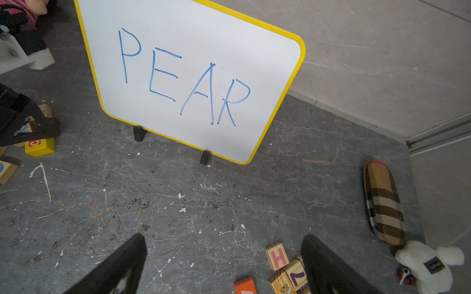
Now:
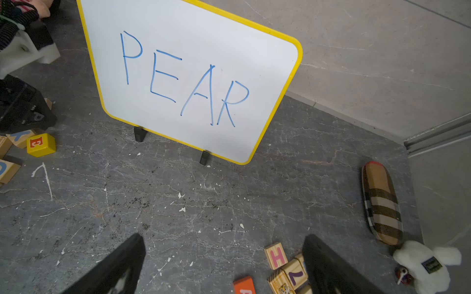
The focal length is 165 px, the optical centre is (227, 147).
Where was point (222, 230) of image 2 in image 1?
[222, 231]
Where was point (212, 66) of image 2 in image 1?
[212, 64]
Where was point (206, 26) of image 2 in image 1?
[207, 23]
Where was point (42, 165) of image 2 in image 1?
[40, 166]
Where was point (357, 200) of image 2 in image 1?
[359, 199]
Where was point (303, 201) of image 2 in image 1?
[304, 201]
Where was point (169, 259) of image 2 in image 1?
[169, 260]
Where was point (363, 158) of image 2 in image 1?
[365, 157]
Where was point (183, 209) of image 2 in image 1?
[183, 210]
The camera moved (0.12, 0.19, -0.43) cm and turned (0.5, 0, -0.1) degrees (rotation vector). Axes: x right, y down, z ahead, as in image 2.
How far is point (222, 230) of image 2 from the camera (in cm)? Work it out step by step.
Match in image 1: (222, 231)
Lens distortion: small, but non-square pixels can throw off triangulation
Depth: about 29.5 cm
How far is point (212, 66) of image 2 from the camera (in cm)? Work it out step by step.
Match in image 1: (212, 64)
Lens distortion: small, but non-square pixels can throw off triangulation
Depth: about 23.1 cm
